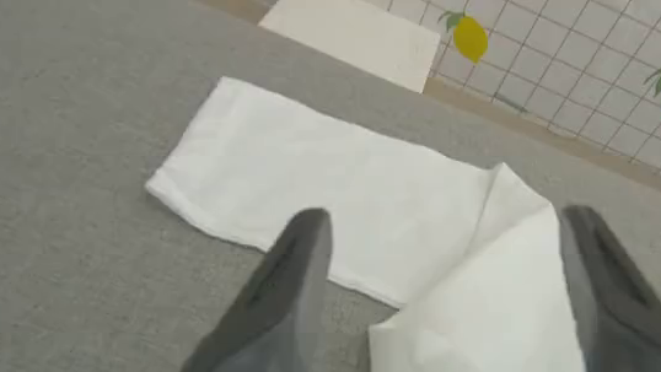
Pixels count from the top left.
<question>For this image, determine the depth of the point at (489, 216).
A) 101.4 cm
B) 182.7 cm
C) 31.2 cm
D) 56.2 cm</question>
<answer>C</answer>
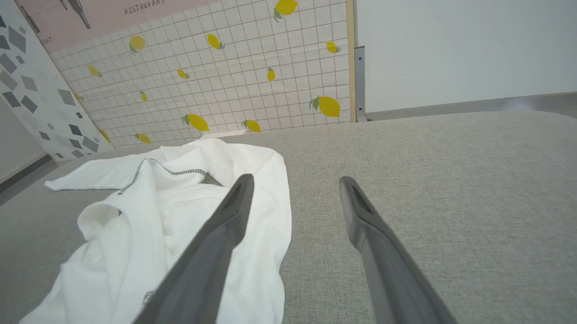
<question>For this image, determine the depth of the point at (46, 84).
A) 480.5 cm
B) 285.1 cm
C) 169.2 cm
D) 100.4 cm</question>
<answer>D</answer>
